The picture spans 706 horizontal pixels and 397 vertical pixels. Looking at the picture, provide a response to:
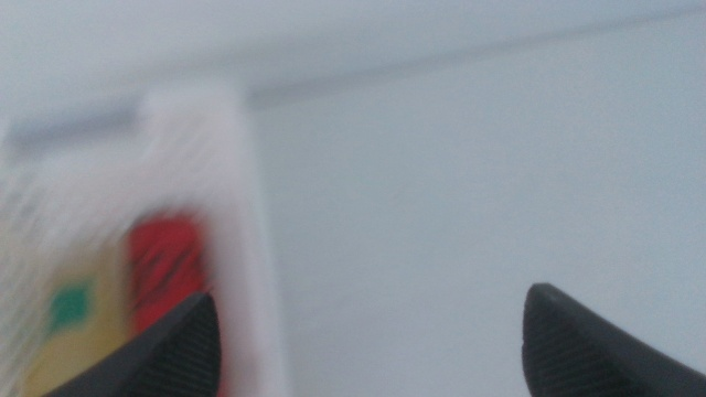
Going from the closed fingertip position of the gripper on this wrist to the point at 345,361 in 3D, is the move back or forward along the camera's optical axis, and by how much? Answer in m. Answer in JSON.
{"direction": "forward", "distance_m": 0.253}

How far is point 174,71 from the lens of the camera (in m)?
0.391

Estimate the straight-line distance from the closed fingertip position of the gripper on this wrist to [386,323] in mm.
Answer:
275

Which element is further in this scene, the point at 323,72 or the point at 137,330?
the point at 323,72

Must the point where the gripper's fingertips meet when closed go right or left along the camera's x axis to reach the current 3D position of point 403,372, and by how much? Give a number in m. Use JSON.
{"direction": "right", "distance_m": 0.029}

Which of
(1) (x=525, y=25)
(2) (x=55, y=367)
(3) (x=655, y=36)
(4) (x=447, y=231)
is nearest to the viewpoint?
(2) (x=55, y=367)

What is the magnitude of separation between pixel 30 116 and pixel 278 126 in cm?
19.2

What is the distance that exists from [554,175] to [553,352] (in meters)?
0.371

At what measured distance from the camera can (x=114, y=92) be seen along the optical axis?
15.38 inches

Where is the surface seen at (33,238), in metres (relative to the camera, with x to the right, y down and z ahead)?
(-0.221, 0.025, 0.341)

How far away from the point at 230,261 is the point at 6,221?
0.149 meters

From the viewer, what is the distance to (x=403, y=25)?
41.4cm

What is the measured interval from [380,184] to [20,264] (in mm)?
272

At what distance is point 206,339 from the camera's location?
109 millimetres

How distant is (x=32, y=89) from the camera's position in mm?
365

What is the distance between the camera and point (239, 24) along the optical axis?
1.203ft

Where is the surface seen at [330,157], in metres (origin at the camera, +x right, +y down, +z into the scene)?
(-0.025, -0.040, 0.445)

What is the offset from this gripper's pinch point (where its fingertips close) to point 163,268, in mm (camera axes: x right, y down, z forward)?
(-144, 20, 242)

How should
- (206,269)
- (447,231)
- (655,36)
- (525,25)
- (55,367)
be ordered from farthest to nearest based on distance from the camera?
(655,36) → (525,25) → (447,231) → (206,269) → (55,367)

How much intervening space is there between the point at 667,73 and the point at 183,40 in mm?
452

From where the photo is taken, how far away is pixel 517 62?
1.618ft

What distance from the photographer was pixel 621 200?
0.436m

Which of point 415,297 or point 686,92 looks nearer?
point 415,297

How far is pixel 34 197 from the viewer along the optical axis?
1.068 ft

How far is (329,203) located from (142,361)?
0.343 m

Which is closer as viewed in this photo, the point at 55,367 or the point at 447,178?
the point at 55,367

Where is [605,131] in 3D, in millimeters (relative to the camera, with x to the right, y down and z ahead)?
(229, -65, 465)
